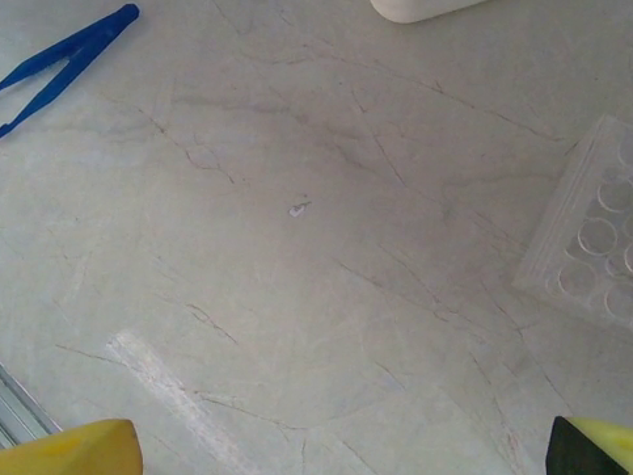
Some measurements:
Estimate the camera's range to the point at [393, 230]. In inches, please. 9.7 inches
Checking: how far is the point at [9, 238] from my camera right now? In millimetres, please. 288 millimetres
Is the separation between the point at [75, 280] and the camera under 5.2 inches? no
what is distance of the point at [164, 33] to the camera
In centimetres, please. 29.3 centimetres
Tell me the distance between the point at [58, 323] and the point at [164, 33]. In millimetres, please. 168 millimetres
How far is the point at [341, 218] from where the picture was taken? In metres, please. 0.253 metres
